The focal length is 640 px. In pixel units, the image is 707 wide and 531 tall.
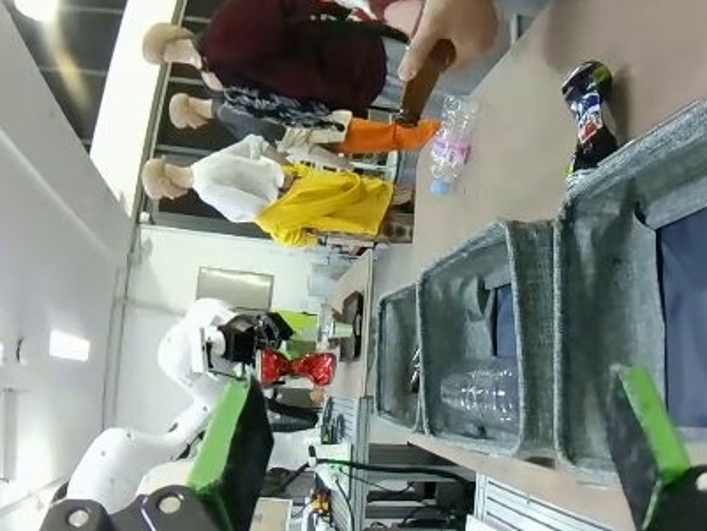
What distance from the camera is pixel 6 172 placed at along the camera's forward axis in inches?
120.62

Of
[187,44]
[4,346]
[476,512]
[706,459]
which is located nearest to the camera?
[706,459]

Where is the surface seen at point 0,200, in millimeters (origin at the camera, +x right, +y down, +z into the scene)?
(-1879, -312, 3029)

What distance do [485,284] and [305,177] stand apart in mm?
2111

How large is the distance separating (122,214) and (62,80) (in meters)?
1.332

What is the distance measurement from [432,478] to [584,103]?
7.510ft

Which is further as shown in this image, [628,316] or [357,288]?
[357,288]

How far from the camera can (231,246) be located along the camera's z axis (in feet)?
18.734

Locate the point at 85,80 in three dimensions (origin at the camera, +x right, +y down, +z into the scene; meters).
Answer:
(-2.603, -1.716, 5.591)

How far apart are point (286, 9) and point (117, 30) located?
14.879ft

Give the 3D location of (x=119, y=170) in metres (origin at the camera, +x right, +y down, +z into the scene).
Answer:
(-2.187, -0.848, 5.621)

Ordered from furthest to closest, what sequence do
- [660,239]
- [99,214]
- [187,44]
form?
1. [99,214]
2. [187,44]
3. [660,239]

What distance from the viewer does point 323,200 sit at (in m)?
2.835

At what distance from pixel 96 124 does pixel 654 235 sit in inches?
235.63

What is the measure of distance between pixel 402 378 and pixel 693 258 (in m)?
0.706

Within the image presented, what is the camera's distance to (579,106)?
1.849ft

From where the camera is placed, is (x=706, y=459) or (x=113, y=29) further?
(x=113, y=29)

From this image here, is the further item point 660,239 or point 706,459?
point 660,239

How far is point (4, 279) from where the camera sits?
3.150m

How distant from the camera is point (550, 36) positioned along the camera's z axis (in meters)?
0.732

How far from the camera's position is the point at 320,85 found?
2.085 metres

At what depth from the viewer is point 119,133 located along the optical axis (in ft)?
18.602

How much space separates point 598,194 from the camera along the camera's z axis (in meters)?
0.471
